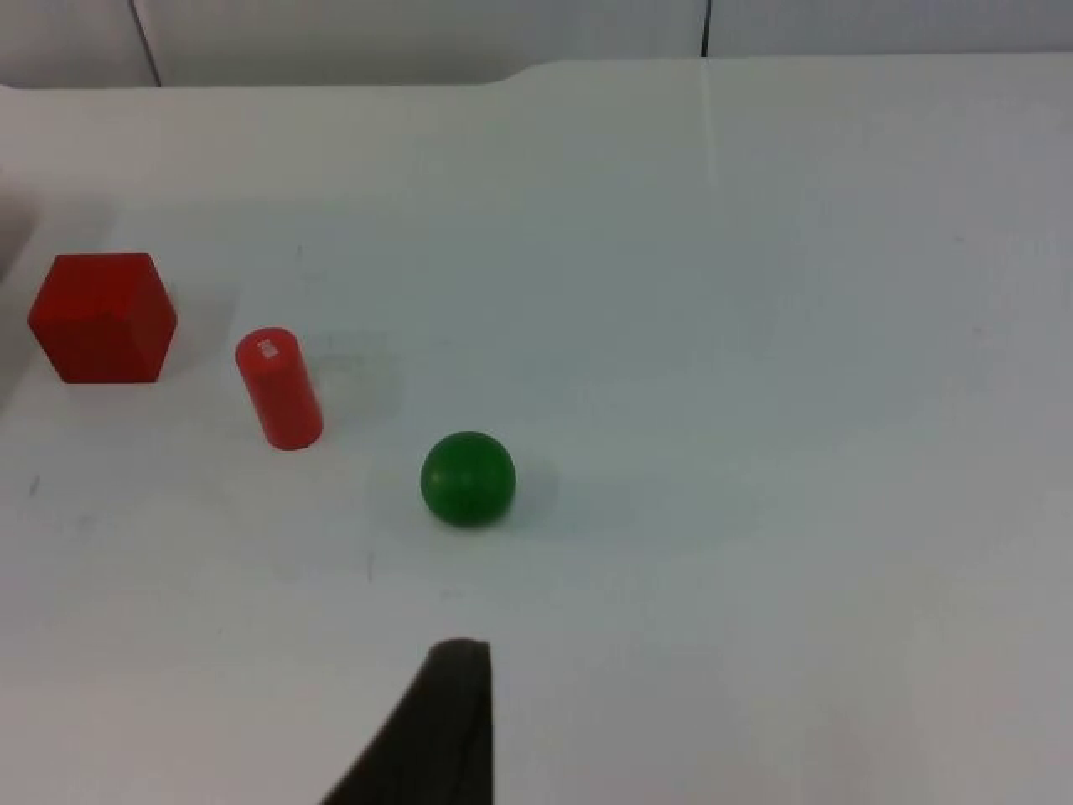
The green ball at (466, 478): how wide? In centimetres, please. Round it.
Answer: 4 cm
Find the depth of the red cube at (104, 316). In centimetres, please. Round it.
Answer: 51 cm
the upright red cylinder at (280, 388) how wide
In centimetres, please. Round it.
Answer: 3 cm
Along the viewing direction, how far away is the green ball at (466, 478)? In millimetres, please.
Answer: 455 mm
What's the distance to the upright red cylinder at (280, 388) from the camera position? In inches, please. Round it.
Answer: 19 in
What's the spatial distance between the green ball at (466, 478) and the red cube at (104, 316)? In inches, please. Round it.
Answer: 8 in
